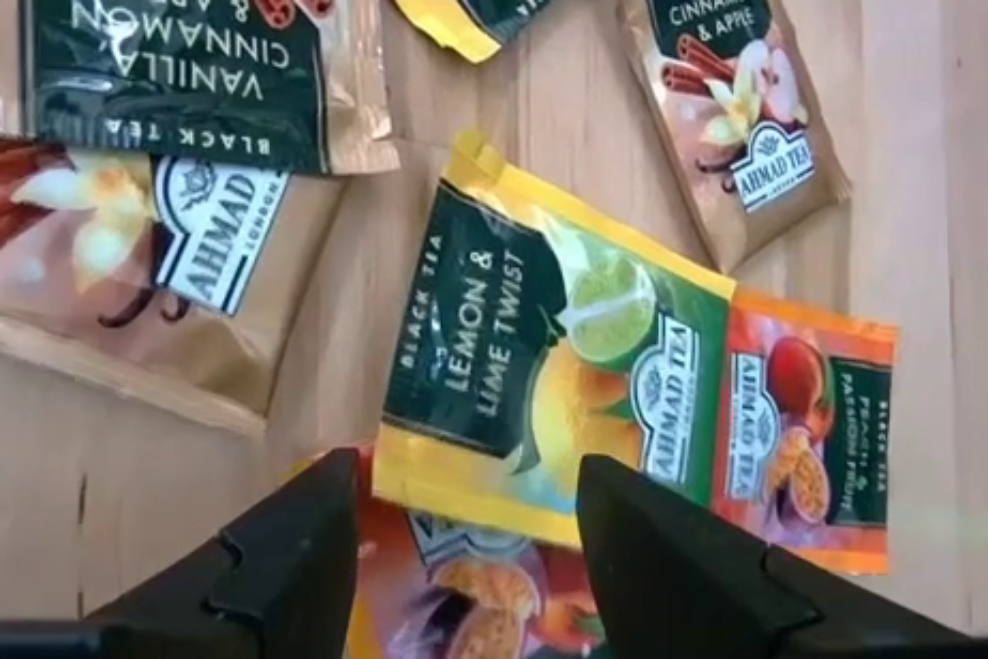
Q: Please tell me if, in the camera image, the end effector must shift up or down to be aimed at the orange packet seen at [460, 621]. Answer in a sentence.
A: For the jaws to point directly at the orange packet seen at [460, 621], the camera frame direction is down.
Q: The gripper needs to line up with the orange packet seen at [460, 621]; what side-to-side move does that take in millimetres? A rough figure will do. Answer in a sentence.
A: The side-to-side move that centers the gripper on the orange packet seen at [460, 621] is 3 millimetres left.
